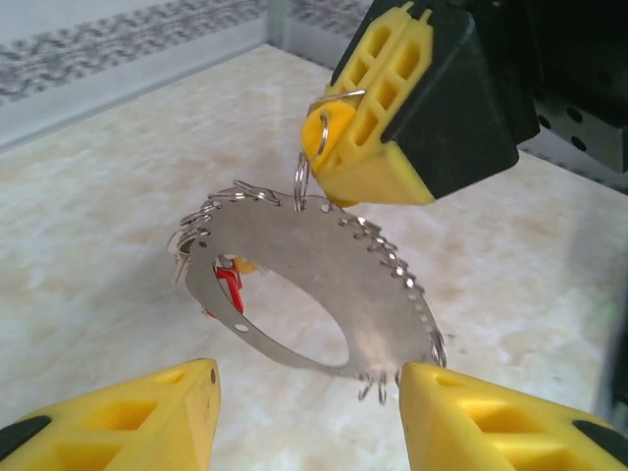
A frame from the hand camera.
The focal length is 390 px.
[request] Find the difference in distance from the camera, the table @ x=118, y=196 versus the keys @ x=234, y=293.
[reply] 25.5cm.
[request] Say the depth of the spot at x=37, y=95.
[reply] 53.4cm.
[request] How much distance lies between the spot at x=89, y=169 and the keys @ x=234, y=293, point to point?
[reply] 38.9cm.
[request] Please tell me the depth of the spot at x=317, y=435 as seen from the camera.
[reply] 30.3cm.
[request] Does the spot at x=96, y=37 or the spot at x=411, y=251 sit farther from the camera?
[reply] The spot at x=96, y=37.
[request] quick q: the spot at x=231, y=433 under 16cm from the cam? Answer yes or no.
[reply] No.
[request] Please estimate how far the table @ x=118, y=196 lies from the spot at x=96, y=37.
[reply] 27.8cm.
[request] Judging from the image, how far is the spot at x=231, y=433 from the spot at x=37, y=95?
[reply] 52.9cm.
